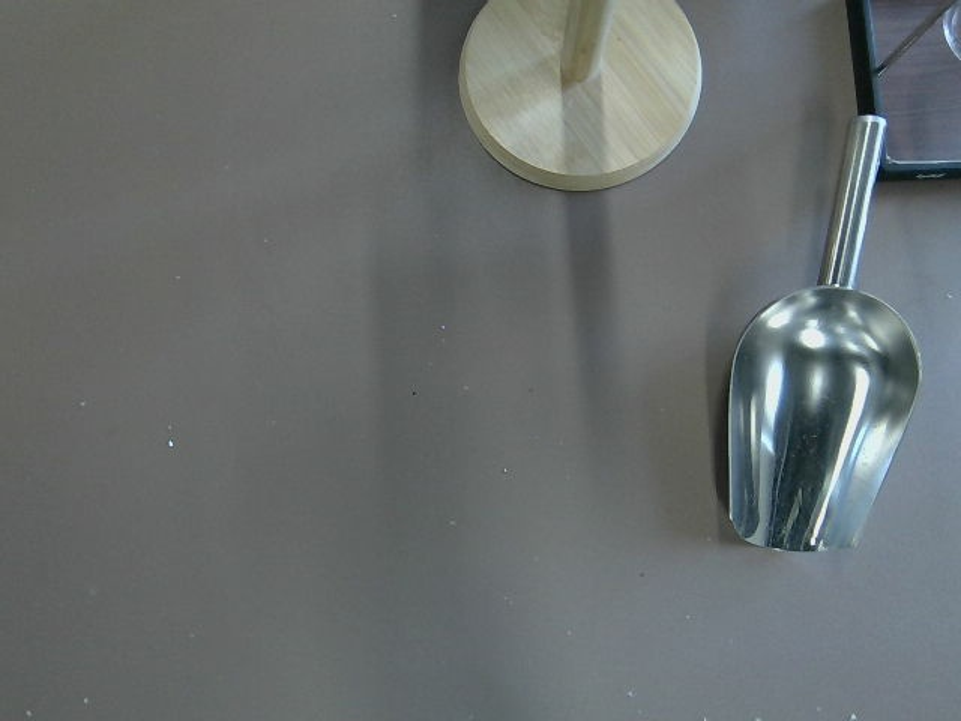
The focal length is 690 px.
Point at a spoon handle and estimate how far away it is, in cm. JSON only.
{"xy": [865, 131], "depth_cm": 36.8}
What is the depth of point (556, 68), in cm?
42.9
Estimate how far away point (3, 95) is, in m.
0.455
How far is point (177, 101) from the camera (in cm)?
44.9
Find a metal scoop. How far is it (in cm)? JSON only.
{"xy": [826, 374], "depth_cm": 38.1}
